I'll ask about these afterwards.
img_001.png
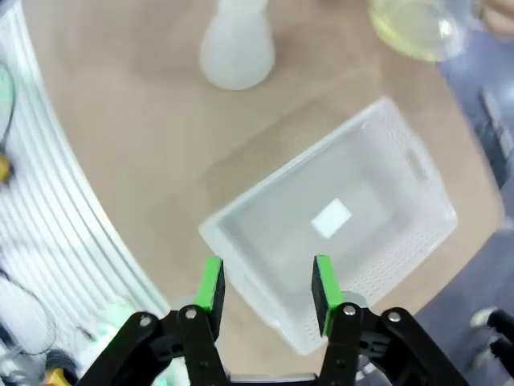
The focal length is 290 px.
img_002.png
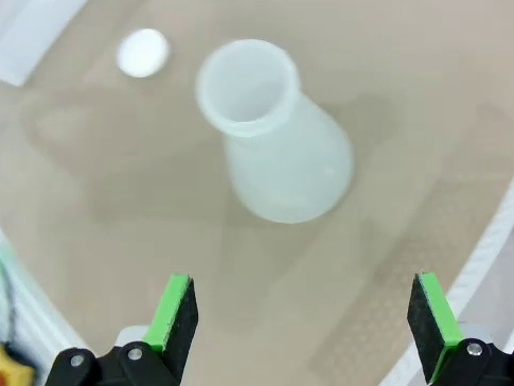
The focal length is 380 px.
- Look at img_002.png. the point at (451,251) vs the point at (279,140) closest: the point at (279,140)
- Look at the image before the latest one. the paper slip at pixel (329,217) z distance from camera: 41 centimetres
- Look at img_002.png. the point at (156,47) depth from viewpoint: 38 centimetres
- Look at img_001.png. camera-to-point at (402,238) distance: 42 centimetres
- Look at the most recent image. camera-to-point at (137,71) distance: 38 centimetres
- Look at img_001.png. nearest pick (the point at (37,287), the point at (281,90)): the point at (281,90)
